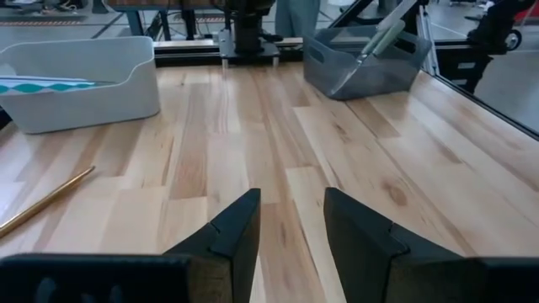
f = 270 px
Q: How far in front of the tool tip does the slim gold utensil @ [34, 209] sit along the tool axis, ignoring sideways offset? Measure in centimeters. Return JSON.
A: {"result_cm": 12.7}
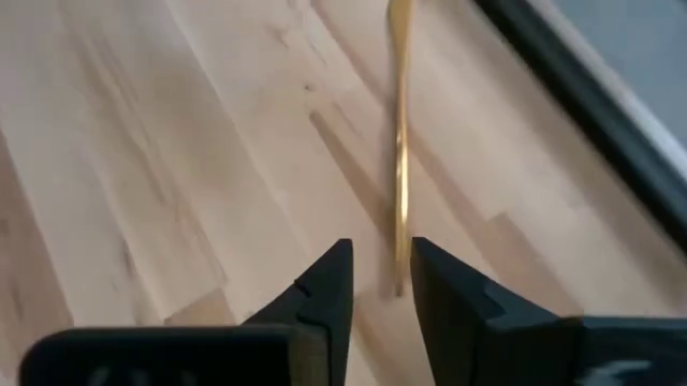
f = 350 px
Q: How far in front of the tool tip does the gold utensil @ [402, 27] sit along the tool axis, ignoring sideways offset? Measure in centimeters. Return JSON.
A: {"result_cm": 17.5}
